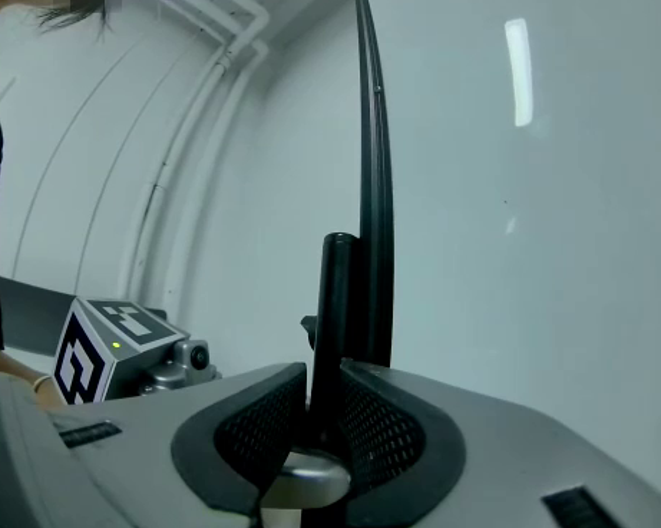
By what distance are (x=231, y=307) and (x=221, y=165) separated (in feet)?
2.562

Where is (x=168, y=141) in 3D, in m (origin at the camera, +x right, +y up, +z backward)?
(-0.796, 0.600, -0.824)

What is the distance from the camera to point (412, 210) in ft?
1.714

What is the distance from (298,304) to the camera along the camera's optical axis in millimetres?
694

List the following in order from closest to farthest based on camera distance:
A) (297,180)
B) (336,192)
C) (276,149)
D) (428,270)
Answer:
(428,270)
(336,192)
(297,180)
(276,149)

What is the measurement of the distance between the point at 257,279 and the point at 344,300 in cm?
81.4

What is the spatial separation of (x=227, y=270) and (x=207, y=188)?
0.447m

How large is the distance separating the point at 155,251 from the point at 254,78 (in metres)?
1.373

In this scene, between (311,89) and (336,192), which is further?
(311,89)

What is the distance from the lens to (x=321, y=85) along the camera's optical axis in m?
0.890

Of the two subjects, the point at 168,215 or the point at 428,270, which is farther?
the point at 168,215

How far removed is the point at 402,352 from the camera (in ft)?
1.547

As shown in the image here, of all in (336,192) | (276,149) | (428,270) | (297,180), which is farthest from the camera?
(276,149)

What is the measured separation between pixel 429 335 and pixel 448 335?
4.0 centimetres

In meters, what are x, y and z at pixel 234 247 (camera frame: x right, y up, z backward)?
(-0.489, 0.082, -1.047)

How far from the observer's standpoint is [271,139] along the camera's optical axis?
41.67 inches

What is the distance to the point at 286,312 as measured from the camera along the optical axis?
724mm

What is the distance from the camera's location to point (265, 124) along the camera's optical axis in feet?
3.822

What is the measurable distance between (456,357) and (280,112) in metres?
1.387

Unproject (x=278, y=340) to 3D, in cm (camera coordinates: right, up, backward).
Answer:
(-17.7, -26.6, -72.0)

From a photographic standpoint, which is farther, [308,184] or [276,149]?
[276,149]

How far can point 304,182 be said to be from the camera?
80.0 centimetres

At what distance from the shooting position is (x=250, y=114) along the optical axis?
1.207 m
